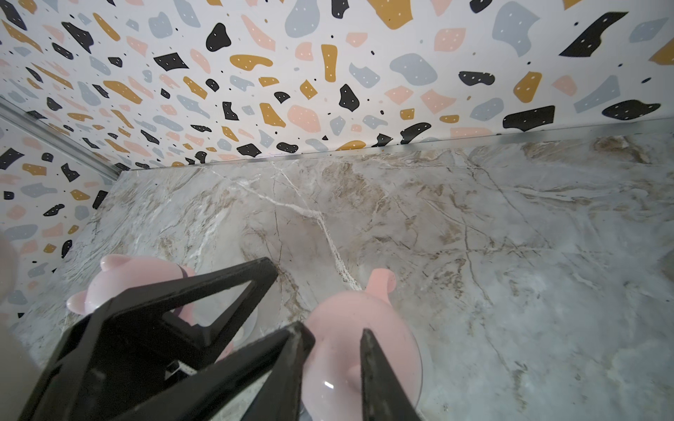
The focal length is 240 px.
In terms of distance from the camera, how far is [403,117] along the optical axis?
37.3 centimetres

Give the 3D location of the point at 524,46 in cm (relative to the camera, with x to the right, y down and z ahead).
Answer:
(21.5, -17.0, 26.2)

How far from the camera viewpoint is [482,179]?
31.6 centimetres

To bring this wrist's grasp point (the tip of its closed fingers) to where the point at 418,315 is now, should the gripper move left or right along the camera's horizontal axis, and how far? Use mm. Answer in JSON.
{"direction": "right", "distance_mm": 98}

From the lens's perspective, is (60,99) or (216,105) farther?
(60,99)

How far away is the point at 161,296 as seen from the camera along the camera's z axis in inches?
4.71

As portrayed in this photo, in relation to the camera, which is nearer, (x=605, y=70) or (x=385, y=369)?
(x=385, y=369)

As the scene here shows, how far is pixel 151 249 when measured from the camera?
1.618ft

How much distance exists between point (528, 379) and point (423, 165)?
10.06 inches

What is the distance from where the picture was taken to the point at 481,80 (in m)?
0.302

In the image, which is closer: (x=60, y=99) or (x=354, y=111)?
(x=354, y=111)

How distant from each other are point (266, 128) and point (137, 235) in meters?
0.378

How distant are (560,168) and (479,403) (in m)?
0.266

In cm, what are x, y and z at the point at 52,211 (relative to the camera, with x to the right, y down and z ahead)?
(-75.4, 0.6, 63.3)

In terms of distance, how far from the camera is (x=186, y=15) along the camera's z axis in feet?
1.033

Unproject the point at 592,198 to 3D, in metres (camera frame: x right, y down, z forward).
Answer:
(0.289, -0.011, 0.261)

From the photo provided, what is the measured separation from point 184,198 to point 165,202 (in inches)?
2.37

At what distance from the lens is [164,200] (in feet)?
1.840

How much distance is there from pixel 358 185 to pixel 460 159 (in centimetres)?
15.1

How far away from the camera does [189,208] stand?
0.512 meters

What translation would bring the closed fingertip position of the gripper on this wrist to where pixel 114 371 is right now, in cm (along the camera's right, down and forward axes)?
(-9.4, 1.5, 0.6)

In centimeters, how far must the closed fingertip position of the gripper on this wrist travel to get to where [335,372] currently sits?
3.0

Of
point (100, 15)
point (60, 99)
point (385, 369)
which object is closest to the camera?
point (385, 369)

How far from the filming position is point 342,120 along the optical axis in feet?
1.331

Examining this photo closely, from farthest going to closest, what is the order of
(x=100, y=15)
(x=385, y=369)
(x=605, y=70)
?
(x=100, y=15) > (x=605, y=70) > (x=385, y=369)

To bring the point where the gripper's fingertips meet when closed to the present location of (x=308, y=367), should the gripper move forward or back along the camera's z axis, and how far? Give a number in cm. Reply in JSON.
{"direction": "forward", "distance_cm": 2.4}

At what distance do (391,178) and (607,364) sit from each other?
27.6 cm
